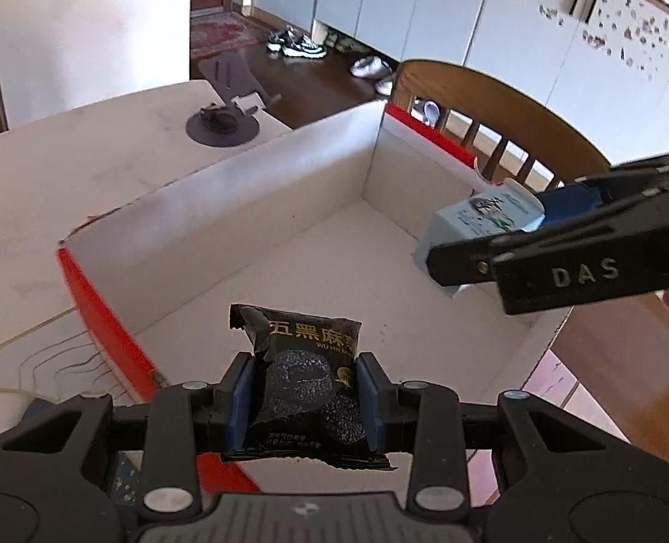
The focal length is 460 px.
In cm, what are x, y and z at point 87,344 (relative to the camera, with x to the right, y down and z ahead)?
(-16.3, 5.0, 27.5)

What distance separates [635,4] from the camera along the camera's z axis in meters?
1.171

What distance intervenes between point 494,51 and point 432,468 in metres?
1.990

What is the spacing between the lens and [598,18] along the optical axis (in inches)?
51.40

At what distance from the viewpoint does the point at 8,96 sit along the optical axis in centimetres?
88.8

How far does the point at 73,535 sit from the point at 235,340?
11.04 inches

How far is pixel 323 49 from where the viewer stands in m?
2.367

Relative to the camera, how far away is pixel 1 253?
305 mm

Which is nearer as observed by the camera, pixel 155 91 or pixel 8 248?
pixel 8 248

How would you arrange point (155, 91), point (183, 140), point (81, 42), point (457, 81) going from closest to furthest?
point (183, 140), point (155, 91), point (457, 81), point (81, 42)

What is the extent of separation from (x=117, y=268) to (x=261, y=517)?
0.247 metres

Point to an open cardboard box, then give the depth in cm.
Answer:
[247, 176], 32.6 cm

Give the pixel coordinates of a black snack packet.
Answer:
(302,385)

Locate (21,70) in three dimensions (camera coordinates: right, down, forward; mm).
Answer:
(-765, -497, 874)

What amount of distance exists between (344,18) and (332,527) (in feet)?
8.303

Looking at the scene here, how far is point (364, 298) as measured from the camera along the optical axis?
376 mm

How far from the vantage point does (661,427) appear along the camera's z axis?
1140mm

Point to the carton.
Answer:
[479, 219]

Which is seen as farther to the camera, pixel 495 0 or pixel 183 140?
pixel 495 0

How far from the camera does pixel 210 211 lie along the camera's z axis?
1.032 ft
